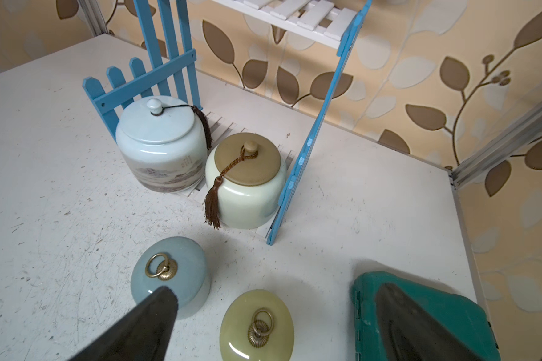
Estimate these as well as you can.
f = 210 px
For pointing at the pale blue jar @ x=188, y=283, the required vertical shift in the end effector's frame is down.
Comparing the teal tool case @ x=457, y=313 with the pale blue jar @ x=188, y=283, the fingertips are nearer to the pale blue jar.
